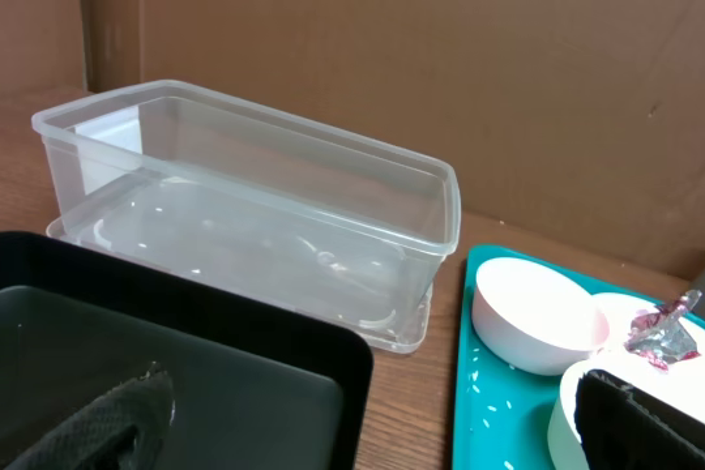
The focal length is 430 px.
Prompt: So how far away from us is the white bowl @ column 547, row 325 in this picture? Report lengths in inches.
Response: About 15.2 in

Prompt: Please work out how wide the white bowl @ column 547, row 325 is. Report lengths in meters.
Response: About 0.113 m

